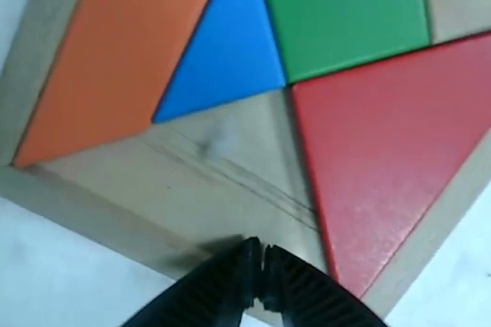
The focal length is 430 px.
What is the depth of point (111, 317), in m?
0.146
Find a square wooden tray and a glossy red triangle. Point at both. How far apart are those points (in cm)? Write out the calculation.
Square wooden tray: pixel (92, 209), depth: about 13.5 cm
Glossy red triangle: pixel (413, 142), depth: about 13.1 cm
Offset in the image plane: about 10.2 cm
Depth offset = 13.5 - 13.1 = 0.4 cm
Total distance = sqrt(offset in the image plane^2 + depth offset^2) = sqrt(10.2^2 + 0.4^2) = 10.2 cm
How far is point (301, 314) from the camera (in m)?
0.100
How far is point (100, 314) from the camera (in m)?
0.146
